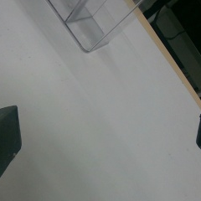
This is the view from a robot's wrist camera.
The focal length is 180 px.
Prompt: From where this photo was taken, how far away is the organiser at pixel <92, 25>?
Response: 19.3 centimetres.

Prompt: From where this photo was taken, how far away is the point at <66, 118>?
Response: 16.2 centimetres.

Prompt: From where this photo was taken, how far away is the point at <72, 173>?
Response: 14.7 centimetres.

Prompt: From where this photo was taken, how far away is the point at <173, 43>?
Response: 149.2 centimetres.

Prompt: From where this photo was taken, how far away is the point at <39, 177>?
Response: 13.0 centimetres.

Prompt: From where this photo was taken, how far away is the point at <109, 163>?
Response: 17.5 centimetres.

